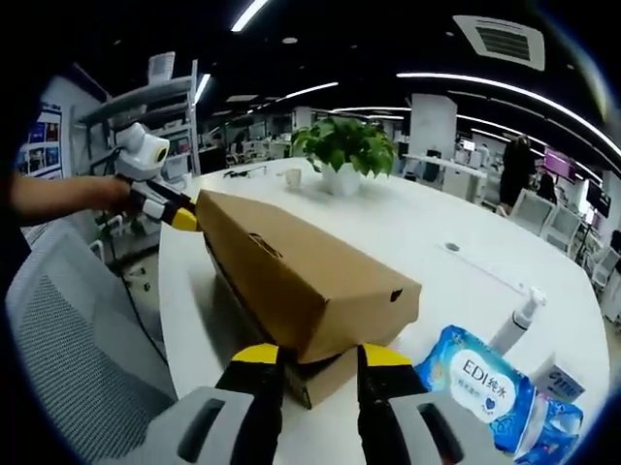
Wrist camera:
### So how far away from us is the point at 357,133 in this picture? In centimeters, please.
58.7 centimetres.

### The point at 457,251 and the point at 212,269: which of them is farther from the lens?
The point at 457,251.

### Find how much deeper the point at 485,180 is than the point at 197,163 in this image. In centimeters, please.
40.5 centimetres.

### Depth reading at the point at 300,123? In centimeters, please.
551.6 centimetres.

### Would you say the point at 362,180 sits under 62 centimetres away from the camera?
No.

